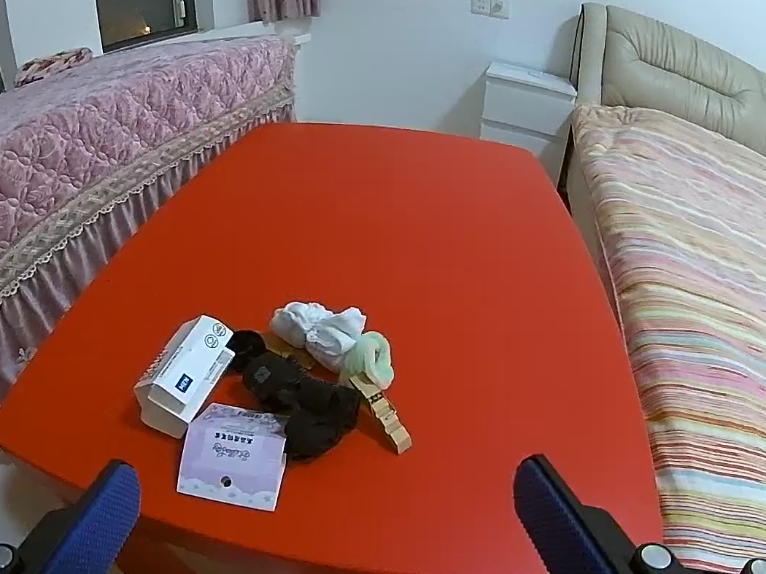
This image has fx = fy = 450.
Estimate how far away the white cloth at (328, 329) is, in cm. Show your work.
True size ≈ 5.8 cm
Endpoints: (286, 305), (355, 345)
Size in the image = √((355 − 286)² + (345 − 305)²) = 80 px
Distance = focal length × true size / size in the image = 450 × 5.8 / 80 = 32.6 cm
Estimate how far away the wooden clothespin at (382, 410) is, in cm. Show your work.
True size ≈ 6.0 cm
Endpoints: (357, 373), (408, 448)
Size in the image = √((408 − 357)² + (448 − 373)²) = 91 px
Distance = focal length × true size / size in the image = 450 × 6.0 / 91 = 29.7 cm
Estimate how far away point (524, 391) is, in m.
0.32
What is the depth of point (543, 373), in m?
0.33
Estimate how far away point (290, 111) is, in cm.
86.1
